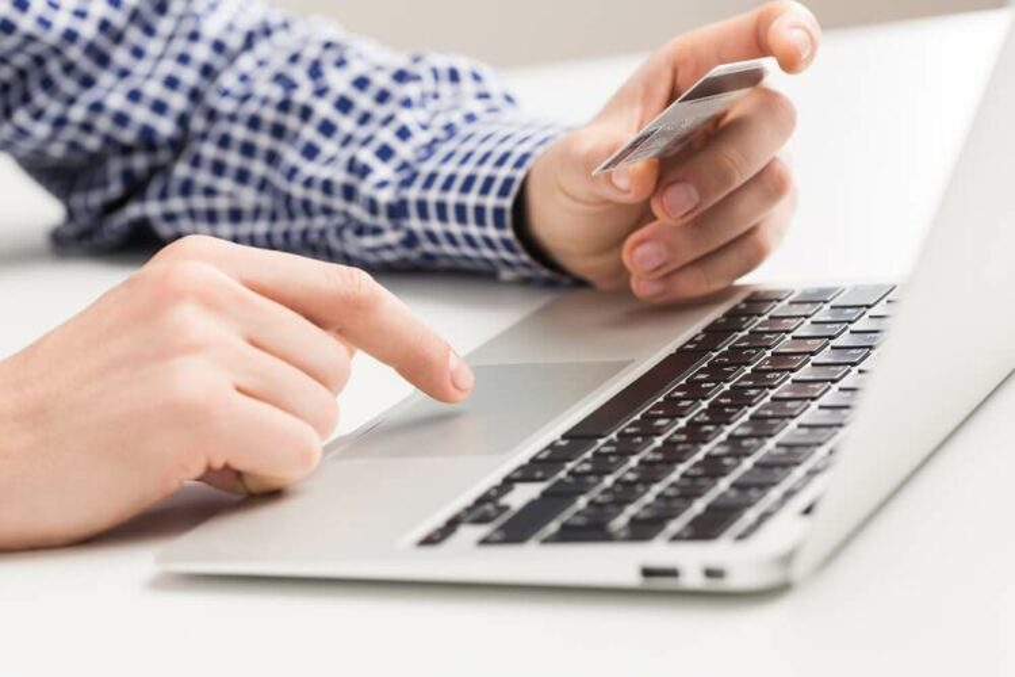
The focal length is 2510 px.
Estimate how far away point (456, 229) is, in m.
1.215
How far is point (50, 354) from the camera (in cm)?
88.0
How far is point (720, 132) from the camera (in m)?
1.076
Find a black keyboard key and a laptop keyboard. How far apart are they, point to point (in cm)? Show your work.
Black keyboard key: pixel (635, 396), depth ≈ 90.6 cm
Laptop keyboard: pixel (700, 431), depth ≈ 83.7 cm
Gap across the image ≈ 2.1 cm
Depth gap = 90.6 - 83.7 = 6.9 cm
Straight-line distance = √(gap across the image² + depth gap²) = √(2.1² + 6.9²) = 7.2 cm
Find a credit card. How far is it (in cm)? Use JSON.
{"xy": [690, 113], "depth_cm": 98.3}
